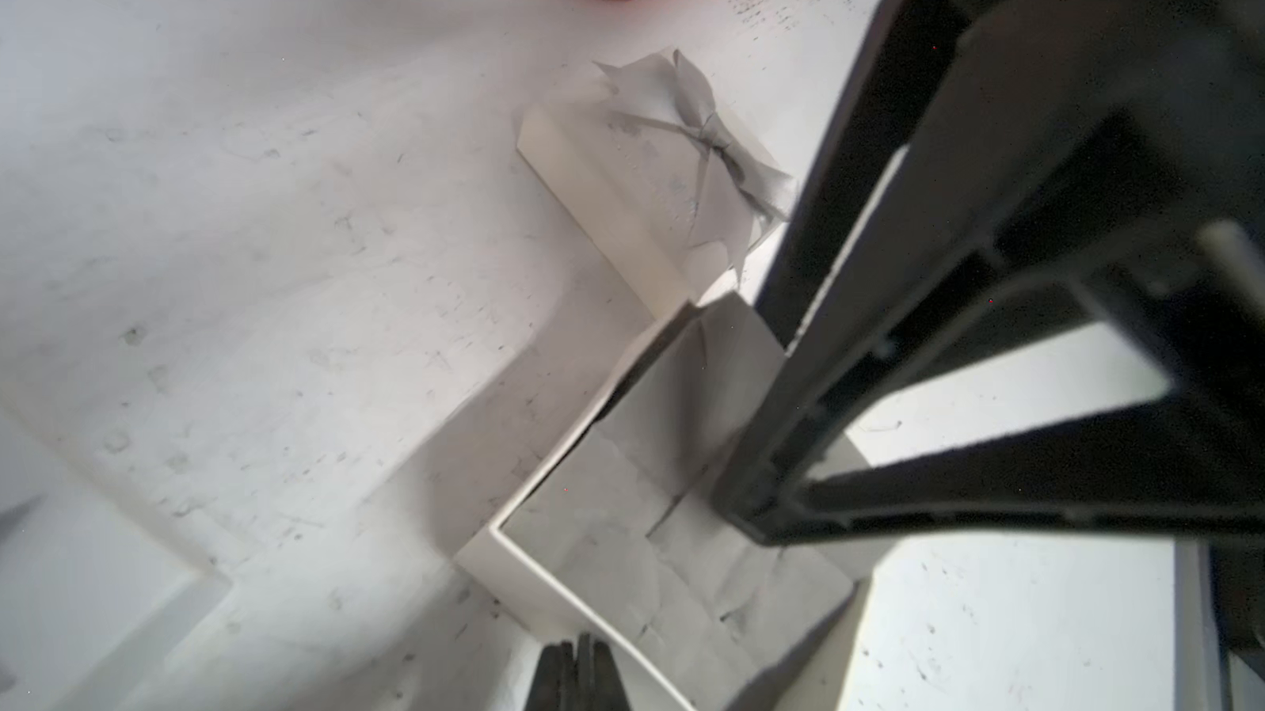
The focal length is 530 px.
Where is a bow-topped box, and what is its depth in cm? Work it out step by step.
Pixel: (672, 185)
Edges: (584, 78), (740, 267)
Apparent span = √((740 - 584)² + (267 - 78)²) = 245 px
Real span ≈ 7.2 cm
Distance from the camera = focal length · real span / apparent span = 530 · 7.2 / 245 = 15.6 cm
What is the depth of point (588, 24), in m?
0.21
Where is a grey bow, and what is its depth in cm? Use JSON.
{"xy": [661, 96], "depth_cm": 17.2}
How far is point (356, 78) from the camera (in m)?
0.16
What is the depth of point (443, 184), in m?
0.15
